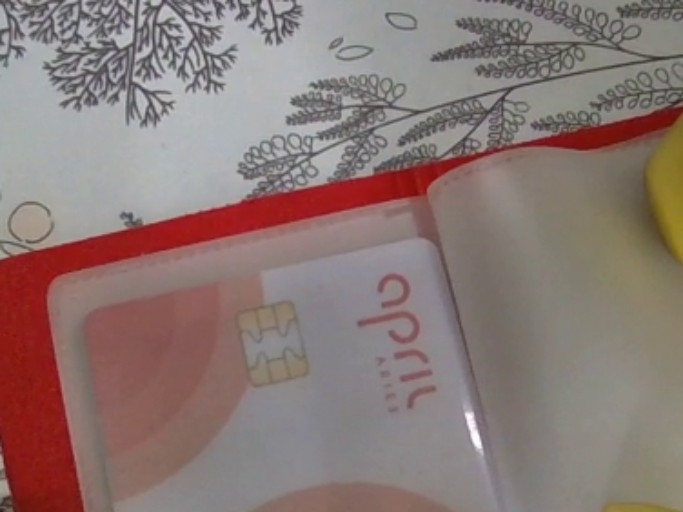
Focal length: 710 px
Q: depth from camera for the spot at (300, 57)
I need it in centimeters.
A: 12.3 cm, roughly.
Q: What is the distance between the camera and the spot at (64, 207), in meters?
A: Estimated at 0.114 m.
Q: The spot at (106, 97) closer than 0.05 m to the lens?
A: no
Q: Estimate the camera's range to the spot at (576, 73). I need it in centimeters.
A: 12.6 cm, roughly.
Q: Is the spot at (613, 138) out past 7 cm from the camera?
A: yes
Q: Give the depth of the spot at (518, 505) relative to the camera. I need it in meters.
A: Roughly 0.101 m from the viewpoint.
